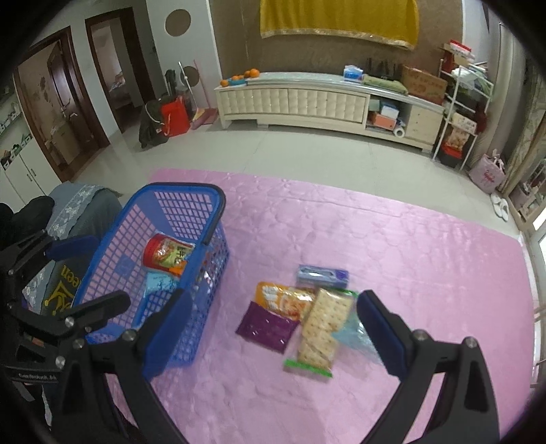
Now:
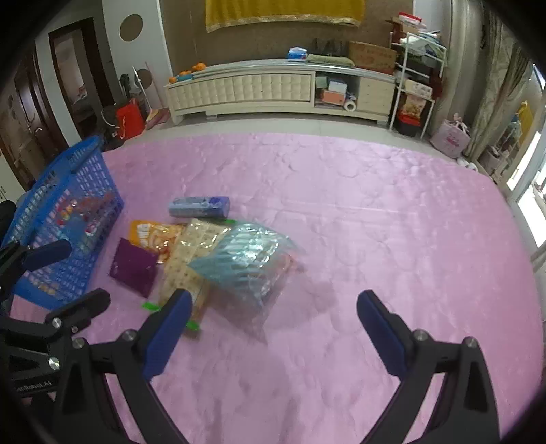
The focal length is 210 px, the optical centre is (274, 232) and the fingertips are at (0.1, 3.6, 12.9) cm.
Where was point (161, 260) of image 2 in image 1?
[292, 323]
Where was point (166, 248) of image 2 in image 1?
[296, 311]
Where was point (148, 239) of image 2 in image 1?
[278, 303]
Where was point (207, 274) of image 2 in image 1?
[347, 343]
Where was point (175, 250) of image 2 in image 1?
[309, 317]
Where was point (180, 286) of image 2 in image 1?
[319, 348]
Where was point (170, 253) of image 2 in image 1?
[302, 317]
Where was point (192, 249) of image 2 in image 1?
[325, 317]
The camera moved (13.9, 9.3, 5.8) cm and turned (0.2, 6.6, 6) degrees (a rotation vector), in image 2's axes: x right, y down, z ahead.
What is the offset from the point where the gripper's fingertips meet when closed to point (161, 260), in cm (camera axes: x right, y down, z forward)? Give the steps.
Match in image 1: (292, 323)
Lens distortion: too large to triangulate
Depth by eye: about 21.3 cm
Right of the camera: about -13.0 cm
Down from the camera: about 3.3 cm
From the fingertips = (right, down, depth) - fingertips = (-13.0, 3.3, 21.3) - (0.1, 3.6, 12.9) = (-13.1, -0.3, 8.4) cm
Is that point where the fingertips would close? no
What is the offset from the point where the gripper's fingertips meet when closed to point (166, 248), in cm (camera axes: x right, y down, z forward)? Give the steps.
Match in image 1: (296, 311)
Lens distortion: too large to triangulate
Depth by eye: about 22.2 cm
Right of the camera: about -12.7 cm
Down from the camera: about 1.9 cm
From the fingertips = (right, down, depth) - fingertips = (-12.7, 1.9, 22.2) - (0.1, 3.6, 12.9) = (-12.8, -1.7, 9.3) cm
Is that point where the fingertips would close? no
